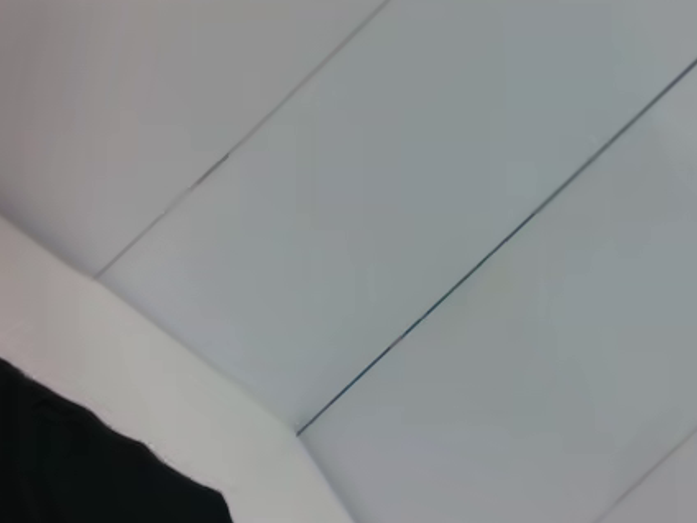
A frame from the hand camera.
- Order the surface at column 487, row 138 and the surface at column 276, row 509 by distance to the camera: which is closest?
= surface at column 276, row 509
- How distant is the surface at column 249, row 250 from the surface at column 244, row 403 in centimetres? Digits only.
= 19.8
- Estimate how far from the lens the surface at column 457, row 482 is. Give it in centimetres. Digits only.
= 118.3
